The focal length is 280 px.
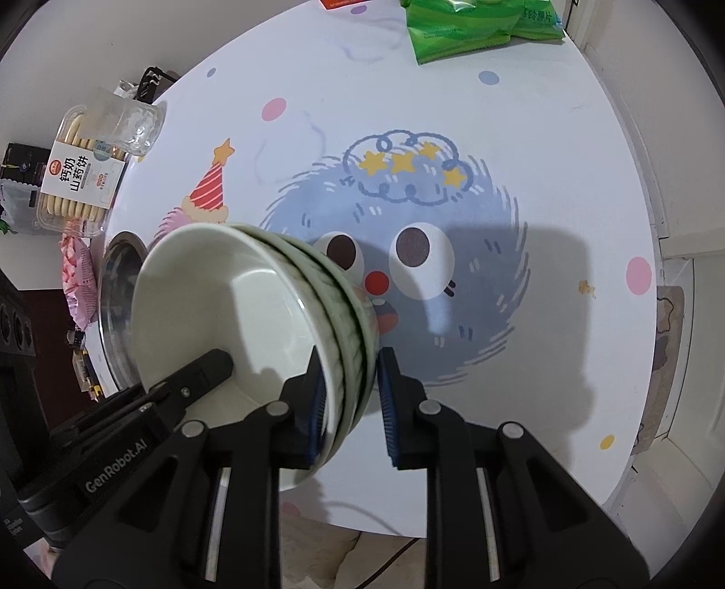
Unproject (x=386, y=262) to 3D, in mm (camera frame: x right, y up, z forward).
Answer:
(21, 13, 163)

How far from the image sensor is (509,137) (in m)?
0.133

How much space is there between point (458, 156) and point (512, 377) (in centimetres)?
13.5

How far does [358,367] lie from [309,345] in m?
0.043

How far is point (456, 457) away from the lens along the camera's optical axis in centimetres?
5.5

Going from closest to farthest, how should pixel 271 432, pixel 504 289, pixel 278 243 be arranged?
pixel 271 432 < pixel 278 243 < pixel 504 289

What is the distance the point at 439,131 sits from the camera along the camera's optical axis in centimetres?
14.9

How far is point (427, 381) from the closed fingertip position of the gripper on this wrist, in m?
0.055

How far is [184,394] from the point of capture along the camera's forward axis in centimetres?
11.0

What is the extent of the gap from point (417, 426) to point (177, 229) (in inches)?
4.45

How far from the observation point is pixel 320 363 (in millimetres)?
101

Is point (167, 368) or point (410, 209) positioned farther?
point (410, 209)

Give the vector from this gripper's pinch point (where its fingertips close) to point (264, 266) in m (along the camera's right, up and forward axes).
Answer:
(-0.045, 0.046, 0.007)

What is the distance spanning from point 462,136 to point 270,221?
5.67 inches

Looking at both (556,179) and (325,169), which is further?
(325,169)

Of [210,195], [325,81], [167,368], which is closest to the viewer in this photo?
[167,368]

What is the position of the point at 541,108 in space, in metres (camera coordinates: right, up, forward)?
(0.124, 0.115, 0.122)

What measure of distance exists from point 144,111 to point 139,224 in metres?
0.157

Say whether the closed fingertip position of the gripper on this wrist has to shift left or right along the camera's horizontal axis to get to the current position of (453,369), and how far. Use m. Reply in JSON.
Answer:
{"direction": "right", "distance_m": 0.058}

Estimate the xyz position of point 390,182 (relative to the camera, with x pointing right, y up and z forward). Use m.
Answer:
(0.024, 0.063, 0.161)

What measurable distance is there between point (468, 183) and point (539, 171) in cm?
4.8

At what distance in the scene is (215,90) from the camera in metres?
0.224

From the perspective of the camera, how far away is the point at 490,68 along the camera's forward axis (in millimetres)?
131

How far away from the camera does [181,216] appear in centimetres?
23.4

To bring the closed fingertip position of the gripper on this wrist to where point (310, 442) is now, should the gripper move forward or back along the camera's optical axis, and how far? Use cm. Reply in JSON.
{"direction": "back", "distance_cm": 6.2}

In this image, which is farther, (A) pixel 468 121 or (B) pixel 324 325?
(A) pixel 468 121

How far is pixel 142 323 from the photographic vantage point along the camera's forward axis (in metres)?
0.110
